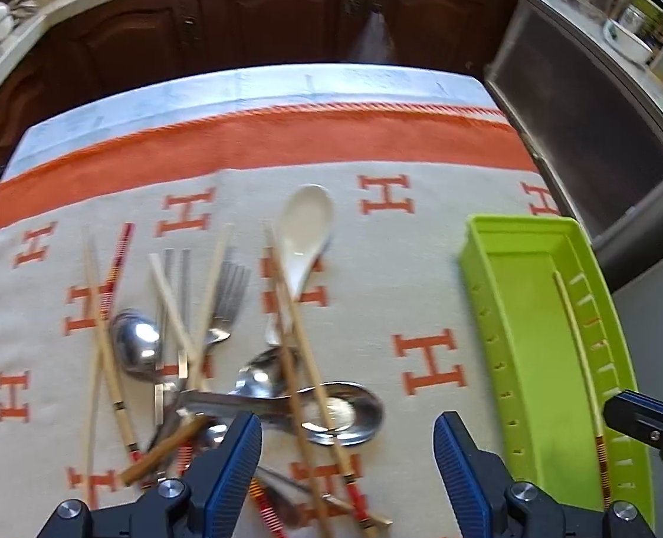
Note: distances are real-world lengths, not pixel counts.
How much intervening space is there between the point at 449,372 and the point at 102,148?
0.416 m

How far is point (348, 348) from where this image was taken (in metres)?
0.248

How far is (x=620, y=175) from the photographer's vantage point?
0.502m

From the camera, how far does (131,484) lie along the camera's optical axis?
0.174 meters

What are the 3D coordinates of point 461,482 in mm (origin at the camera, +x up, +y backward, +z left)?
(-54, -77, -34)

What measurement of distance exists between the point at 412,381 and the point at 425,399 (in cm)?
1.6

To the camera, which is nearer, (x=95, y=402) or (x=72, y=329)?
(x=95, y=402)

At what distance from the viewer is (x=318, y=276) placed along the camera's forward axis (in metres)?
0.273

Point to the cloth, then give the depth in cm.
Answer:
(404,236), 29.6 cm

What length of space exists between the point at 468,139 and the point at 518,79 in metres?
0.586

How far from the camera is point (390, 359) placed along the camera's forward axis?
24.5 cm

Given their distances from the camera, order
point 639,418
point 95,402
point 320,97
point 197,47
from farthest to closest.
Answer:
point 197,47
point 320,97
point 95,402
point 639,418

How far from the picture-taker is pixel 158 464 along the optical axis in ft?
0.624

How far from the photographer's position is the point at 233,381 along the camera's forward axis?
23.1 centimetres

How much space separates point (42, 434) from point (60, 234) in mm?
187

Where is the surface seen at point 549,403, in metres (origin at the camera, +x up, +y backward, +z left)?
(-0.099, -0.233, -0.171)

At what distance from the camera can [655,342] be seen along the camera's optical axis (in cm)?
44.7

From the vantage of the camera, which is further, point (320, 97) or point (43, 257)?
point (320, 97)

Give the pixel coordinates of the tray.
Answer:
[528,342]

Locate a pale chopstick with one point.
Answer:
[583, 364]
